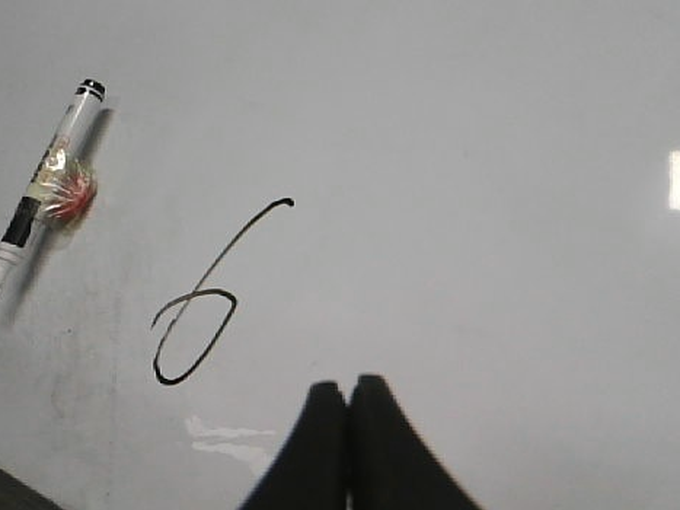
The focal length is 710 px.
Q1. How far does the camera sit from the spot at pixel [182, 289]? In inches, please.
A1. 14.1 inches

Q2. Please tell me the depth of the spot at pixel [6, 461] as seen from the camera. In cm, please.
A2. 36.7 centimeters

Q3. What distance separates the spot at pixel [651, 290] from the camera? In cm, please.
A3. 25.1 centimeters

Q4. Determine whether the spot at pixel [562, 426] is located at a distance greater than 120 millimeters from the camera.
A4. yes

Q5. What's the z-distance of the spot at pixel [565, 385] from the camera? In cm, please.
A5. 25.2 centimeters

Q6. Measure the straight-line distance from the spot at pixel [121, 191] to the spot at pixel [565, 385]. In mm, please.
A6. 277 millimeters

